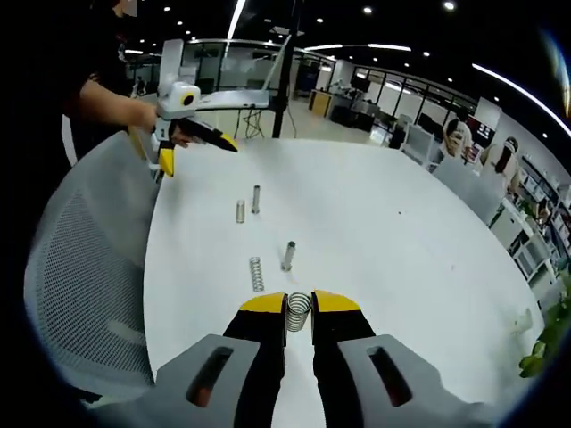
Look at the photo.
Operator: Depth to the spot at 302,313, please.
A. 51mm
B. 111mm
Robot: B.
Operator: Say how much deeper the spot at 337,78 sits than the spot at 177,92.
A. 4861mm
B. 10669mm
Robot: A.
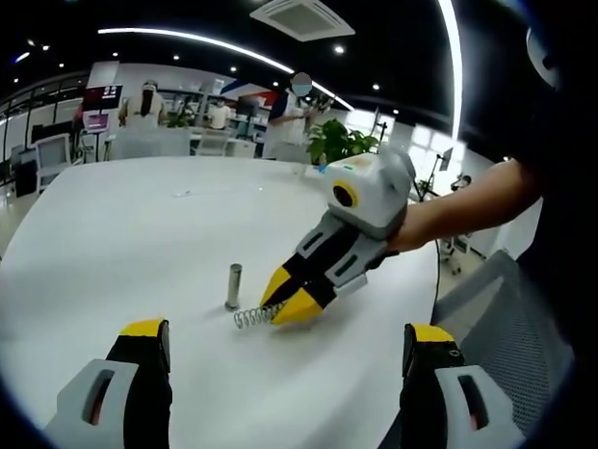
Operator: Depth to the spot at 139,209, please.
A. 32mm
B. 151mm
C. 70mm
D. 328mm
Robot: D.
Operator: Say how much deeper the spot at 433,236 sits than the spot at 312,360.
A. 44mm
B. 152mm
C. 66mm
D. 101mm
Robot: A.
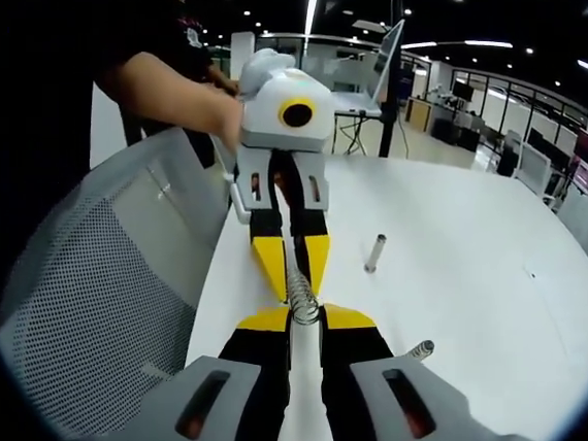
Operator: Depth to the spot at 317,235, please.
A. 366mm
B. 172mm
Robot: B.
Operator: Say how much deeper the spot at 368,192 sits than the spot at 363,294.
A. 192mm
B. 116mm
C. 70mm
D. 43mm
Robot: A.
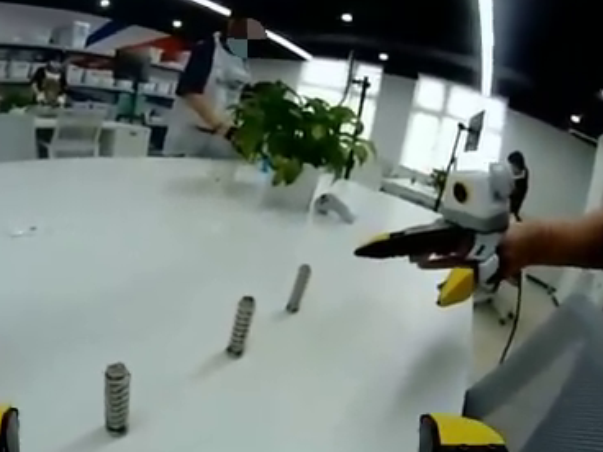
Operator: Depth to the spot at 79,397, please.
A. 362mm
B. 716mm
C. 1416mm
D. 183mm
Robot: D.
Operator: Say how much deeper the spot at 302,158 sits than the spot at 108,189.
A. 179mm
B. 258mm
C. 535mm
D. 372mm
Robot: A.
